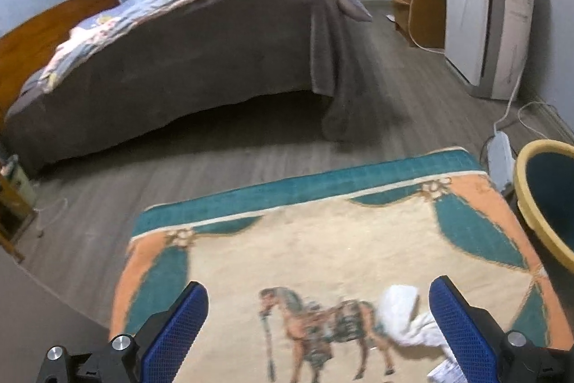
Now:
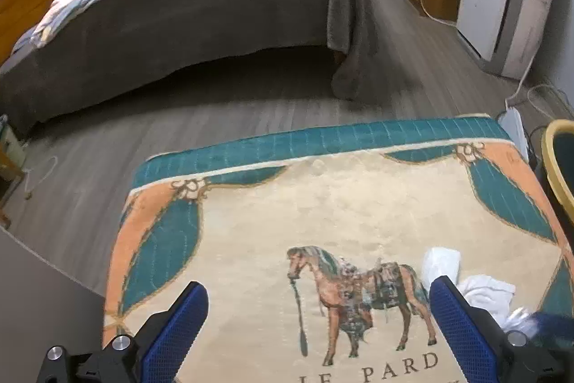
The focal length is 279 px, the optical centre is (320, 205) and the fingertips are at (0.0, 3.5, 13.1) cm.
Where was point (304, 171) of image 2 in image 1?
[277, 219]
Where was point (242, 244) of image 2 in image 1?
[222, 286]
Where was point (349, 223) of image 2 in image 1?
[316, 266]
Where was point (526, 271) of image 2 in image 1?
[493, 301]
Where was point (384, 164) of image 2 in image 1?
[349, 209]
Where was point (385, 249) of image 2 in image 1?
[347, 288]
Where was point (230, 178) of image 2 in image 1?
[214, 228]
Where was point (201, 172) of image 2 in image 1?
[189, 222]
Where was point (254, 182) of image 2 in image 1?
[234, 231]
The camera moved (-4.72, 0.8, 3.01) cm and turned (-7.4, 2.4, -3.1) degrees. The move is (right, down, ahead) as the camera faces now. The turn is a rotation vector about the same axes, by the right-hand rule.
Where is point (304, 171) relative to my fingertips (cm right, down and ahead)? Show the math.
Match in image 1: (277, 219)
Lens distortion: small
Corrected for the turn = (277, 219) rotated by (7.4, -2.4, 3.1) degrees = (265, 180)
Disparity in x = 265 − 304 = -39 px
Pixels from centre = 265 − 320 = -55 px
Depth = (focal length × move right − pixels from centre × move ahead) ÷ disparity = (279 × (-4.72) − (-55) × 3.01) ÷ (-39) = (-1316.88 − (-165.55)) ÷ (-39) = -1151.33 ÷ (-39) = 29.5 cm
Right of the camera = (x − centre x) × depth ÷ focal length = (304 − 320) × 29.5 ÷ 279 = -1.7 cm
Down from the camera = (y − centre y) × depth ÷ focal length = (171 − 205) × 29.5 ÷ 279 = -3.6 cm
Offset = (right, down, depth) − fingertips = (-1.7, -3.6, 29.5) − (0.0, 3.5, 13.1) = (-1.7, -7.1, 16.4) cm
Would closing now pinch that exact spot? no
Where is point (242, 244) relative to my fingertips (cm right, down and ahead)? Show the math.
Match in image 1: (222, 286)
Lens distortion: too large to triangulate
Depth by eye ≈ 25.3 cm
Right of the camera ≈ -7.3 cm
Down from the camera ≈ 3.7 cm
Offset = (right, down, depth) − fingertips = (-7.3, 3.7, 25.3) − (0.0, 3.5, 13.1) = (-7.3, 0.2, 12.2) cm
Would closing now pinch that exact spot? no
